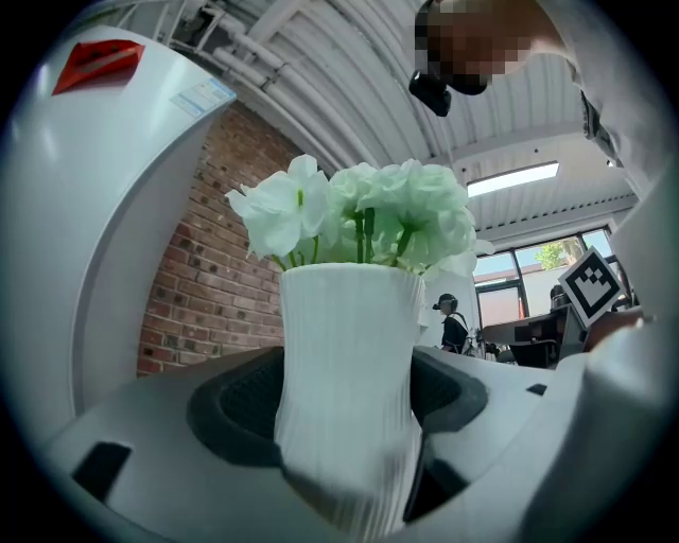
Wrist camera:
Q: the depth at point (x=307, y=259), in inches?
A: I'd estimate 2.8 inches.
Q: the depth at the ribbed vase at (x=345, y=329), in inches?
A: I'd estimate 2.2 inches.
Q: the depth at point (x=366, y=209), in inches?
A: I'd estimate 2.6 inches.
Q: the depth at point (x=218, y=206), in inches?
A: I'd estimate 26.0 inches.
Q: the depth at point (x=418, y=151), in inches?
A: I'd estimate 57.6 inches.
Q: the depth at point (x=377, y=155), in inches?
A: I'd estimate 61.9 inches.
